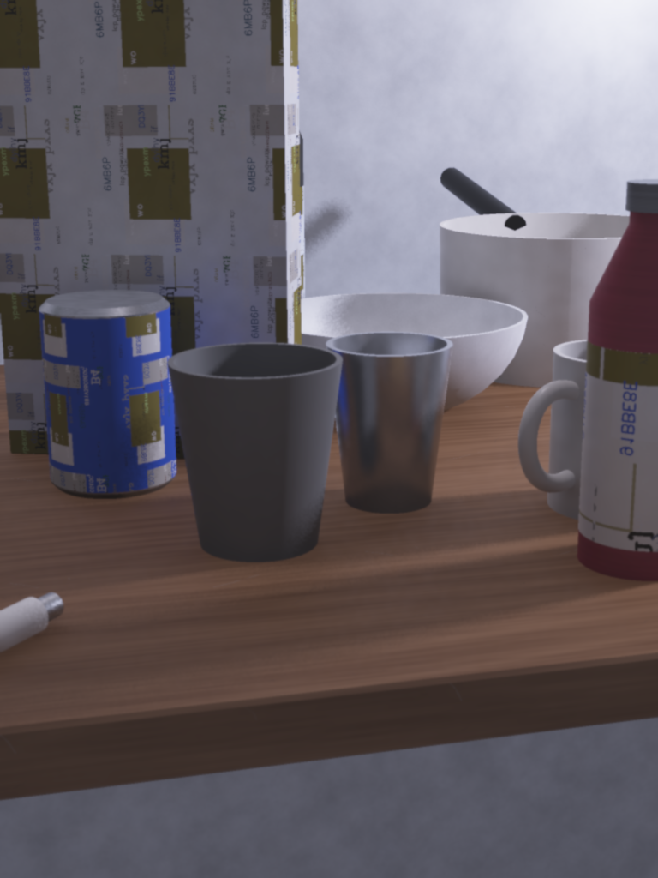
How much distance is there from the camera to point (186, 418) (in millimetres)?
626

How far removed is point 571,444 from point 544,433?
178mm

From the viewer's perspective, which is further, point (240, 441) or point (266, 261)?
point (266, 261)

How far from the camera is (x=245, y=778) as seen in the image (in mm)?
1542

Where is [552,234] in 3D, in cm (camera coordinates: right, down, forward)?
(20.0, -18.3, 115.6)

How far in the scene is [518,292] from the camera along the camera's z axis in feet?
3.234

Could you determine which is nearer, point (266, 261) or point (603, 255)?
point (266, 261)

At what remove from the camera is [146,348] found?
2.367 feet

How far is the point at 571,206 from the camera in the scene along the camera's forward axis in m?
1.451

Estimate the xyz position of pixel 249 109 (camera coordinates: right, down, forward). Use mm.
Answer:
(-46, -192, 751)

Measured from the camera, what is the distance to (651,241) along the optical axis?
58.3cm

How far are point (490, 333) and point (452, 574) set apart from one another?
11.06 inches

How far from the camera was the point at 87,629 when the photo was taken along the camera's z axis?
1.841 feet

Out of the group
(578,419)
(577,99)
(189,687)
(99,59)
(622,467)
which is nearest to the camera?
(189,687)

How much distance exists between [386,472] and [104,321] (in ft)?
0.575

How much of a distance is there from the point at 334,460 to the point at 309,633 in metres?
0.264

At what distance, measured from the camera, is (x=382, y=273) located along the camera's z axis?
141.9cm

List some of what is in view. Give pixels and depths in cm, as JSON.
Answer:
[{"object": "plug", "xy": [27, 618], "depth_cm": 54.4}, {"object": "cup", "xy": [390, 417], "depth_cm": 68.8}]
